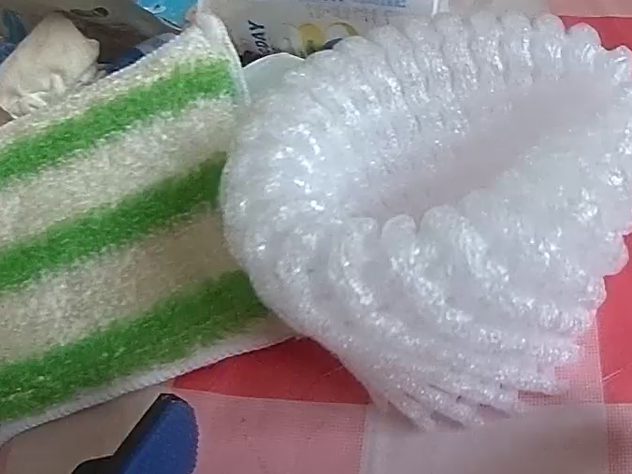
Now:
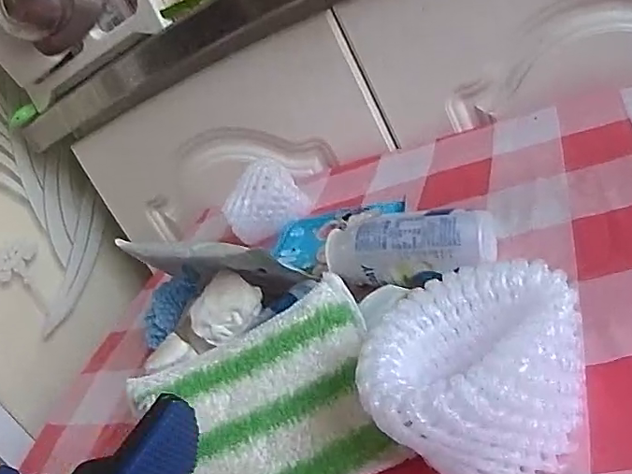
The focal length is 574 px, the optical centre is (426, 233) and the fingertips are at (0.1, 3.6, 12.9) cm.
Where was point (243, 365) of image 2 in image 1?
[47, 149]
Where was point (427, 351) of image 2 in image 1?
[360, 153]
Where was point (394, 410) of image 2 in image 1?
[284, 266]
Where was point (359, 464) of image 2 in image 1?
[212, 337]
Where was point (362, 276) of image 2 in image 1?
[246, 37]
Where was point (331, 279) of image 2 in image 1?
[205, 21]
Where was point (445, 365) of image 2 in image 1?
[387, 182]
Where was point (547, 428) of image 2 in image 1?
[546, 319]
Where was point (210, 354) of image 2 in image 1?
[3, 131]
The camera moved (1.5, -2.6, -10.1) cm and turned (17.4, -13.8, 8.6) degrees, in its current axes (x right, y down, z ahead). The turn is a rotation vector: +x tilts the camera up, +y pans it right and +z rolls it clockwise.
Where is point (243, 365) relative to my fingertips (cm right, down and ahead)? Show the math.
In image 1: (47, 149)
Lens distortion: too large to triangulate
Depth ≈ 25.6 cm
Right of the camera ≈ -8.6 cm
Down from the camera ≈ 6.2 cm
Offset = (right, down, depth) - fingertips = (-8.6, 6.2, 25.6) - (0.1, 3.6, 12.9) = (-8.7, 2.6, 12.7) cm
Would closing now pinch that exact spot? no
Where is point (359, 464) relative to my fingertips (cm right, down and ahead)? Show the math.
In image 1: (212, 337)
Lens distortion: too large to triangulate
Depth ≈ 22.9 cm
Right of the camera ≈ -2.8 cm
Down from the camera ≈ 9.8 cm
Offset = (right, down, depth) - fingertips = (-2.8, 9.8, 22.9) - (0.1, 3.6, 12.9) = (-2.9, 6.2, 10.0) cm
Would closing now pinch that exact spot? no
